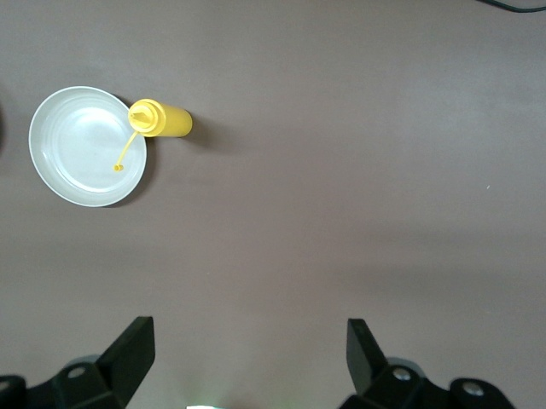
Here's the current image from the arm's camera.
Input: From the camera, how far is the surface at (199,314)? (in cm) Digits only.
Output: 63.5
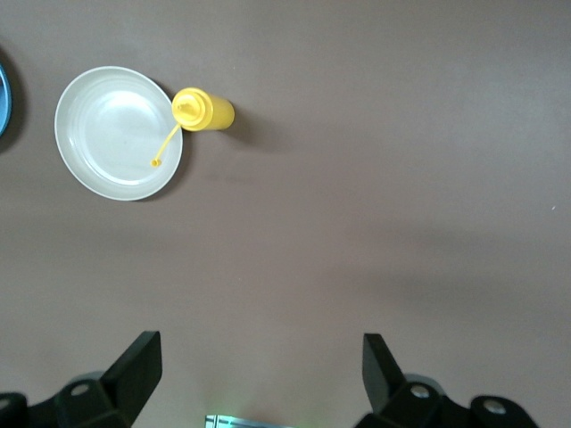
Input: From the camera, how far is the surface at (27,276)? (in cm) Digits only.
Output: 62.8
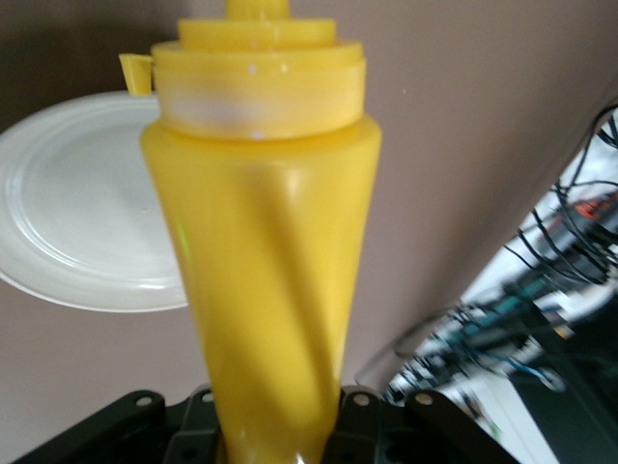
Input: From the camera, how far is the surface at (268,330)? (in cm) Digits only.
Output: 8.9
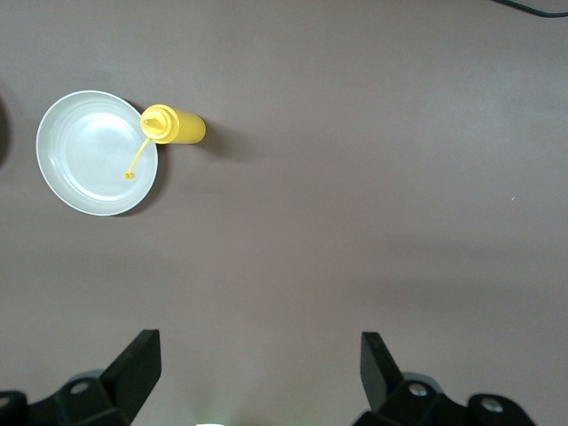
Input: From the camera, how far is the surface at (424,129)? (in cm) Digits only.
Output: 54.4
